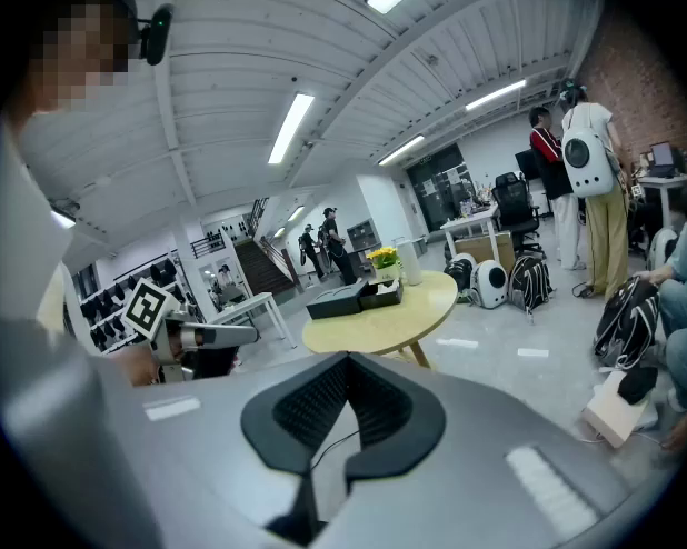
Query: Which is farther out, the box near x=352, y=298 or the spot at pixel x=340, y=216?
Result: The spot at pixel x=340, y=216.
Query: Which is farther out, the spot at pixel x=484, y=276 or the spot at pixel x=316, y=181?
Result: The spot at pixel x=316, y=181.
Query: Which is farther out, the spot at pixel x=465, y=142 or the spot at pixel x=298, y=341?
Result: The spot at pixel x=465, y=142.
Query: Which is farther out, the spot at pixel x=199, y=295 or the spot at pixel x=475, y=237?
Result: The spot at pixel x=199, y=295.
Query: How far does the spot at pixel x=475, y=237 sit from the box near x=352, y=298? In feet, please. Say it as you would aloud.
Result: Six feet.
